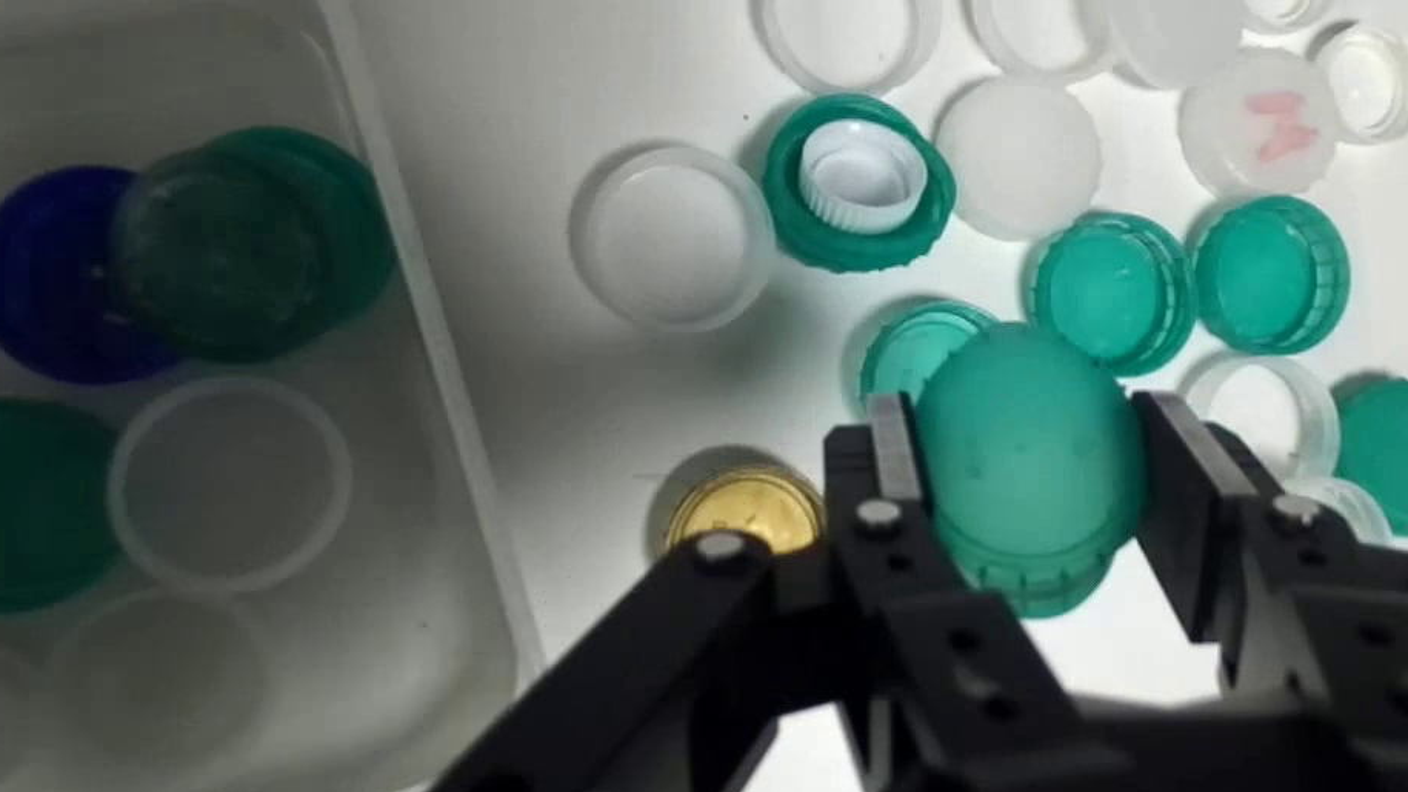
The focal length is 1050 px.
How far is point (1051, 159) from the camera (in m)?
0.249
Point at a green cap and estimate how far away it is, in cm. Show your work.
Position in the image: (1033, 468)
Edges: (922, 392), (1127, 539)
Size in the image = √((1127 - 922)² + (539 - 392)²) = 252 px
Actual size ≈ 3.7 cm
Distance from the camera = focal length × actual size / size in the image = 1050 × 3.7 / 252 = 15.4 cm
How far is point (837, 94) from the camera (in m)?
0.237
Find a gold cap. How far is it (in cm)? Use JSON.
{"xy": [756, 505], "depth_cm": 23.4}
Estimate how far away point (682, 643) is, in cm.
10.3
